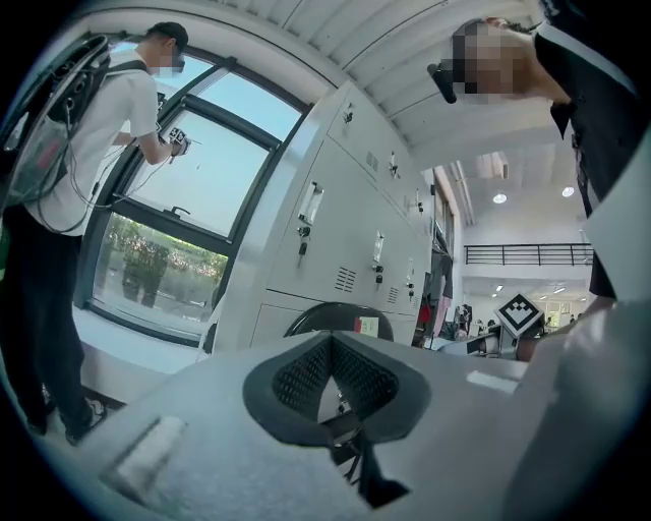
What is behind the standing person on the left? It is a large window with a dark frame.
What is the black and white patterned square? A visual marker
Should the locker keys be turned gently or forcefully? Gently
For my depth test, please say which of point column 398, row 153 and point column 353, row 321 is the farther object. point column 398, row 153
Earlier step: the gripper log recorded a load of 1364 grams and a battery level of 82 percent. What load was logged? 1364 grams
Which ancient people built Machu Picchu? The Inca built Machu Picchu.
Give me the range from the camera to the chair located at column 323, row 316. 33.5 centimeters
